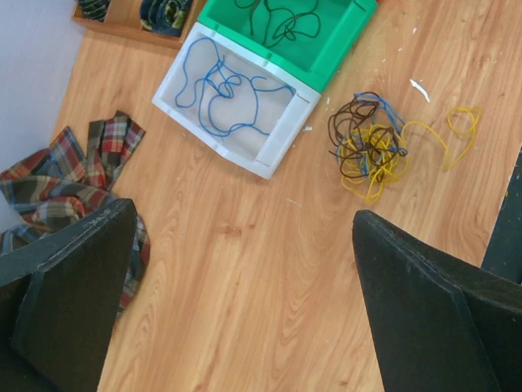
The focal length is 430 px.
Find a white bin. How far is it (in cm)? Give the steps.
Pixel: (232, 103)
Endpoints: (172, 65), (294, 138)
Apparent size = sqrt((294 - 172)^2 + (138 - 65)^2) = 142 px
Actual size: about 18.5 cm
Depth = focal length * actual size / apparent size = 430 * 18.5 / 142 = 56.0 cm
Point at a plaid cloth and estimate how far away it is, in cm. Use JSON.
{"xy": [54, 187], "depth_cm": 69.9}
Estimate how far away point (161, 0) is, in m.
0.627
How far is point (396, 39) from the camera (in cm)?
49.5
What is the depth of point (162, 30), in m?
0.603
